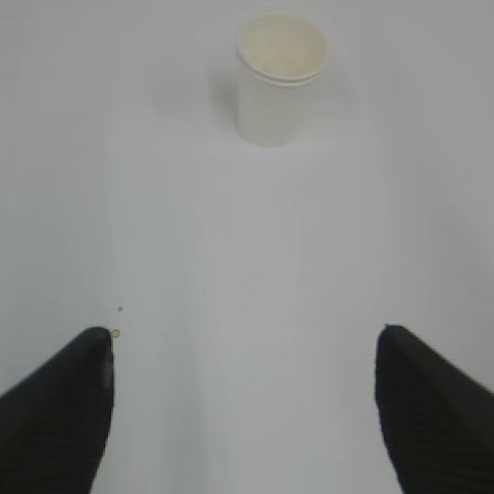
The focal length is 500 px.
Query: How far would the fingers have to move in a straight line to touch the paper cup?
Result: 34.8 centimetres in a straight line.
